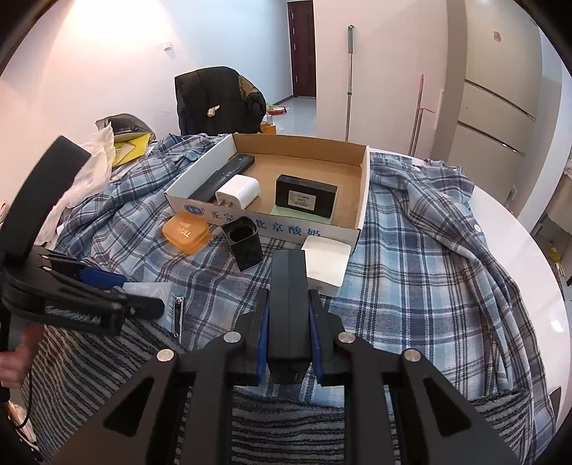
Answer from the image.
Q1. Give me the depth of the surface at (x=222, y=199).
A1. 27.3 centimeters

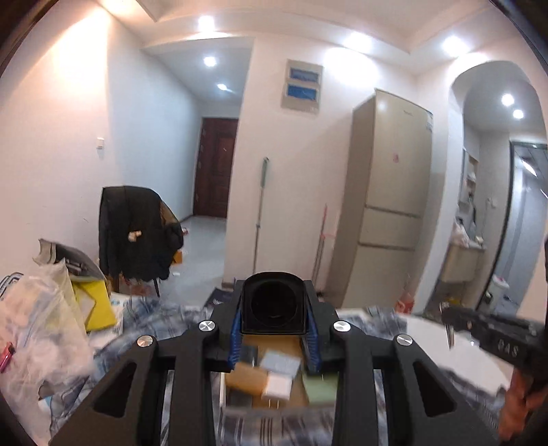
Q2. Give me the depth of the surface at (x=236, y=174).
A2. 166.5 centimeters

